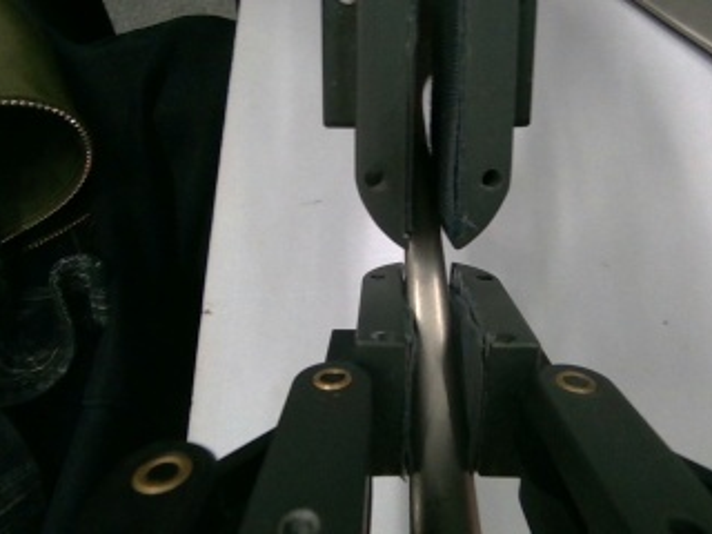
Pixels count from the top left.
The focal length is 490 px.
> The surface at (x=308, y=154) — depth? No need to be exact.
approximately 0.16 metres
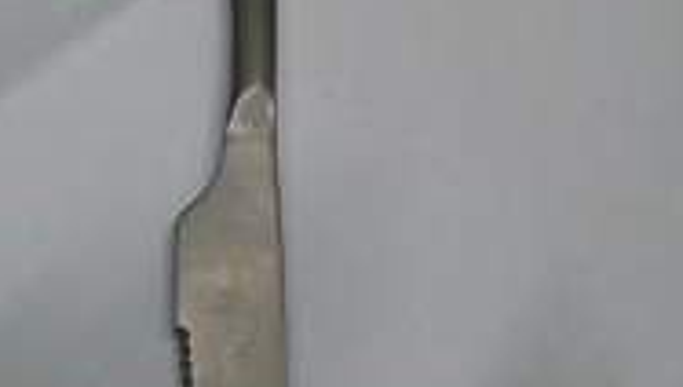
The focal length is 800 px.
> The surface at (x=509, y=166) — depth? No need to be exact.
approximately 0.18 metres
